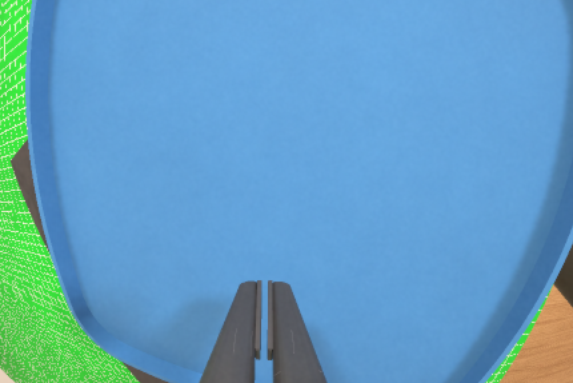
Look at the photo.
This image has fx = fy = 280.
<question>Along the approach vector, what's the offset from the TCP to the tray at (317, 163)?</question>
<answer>About 0.04 m.</answer>
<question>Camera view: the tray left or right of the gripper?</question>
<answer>Right.</answer>
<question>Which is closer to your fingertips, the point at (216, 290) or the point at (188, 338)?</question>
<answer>The point at (216, 290).</answer>
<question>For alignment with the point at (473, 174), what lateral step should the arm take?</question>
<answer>Right by 0.09 m.</answer>
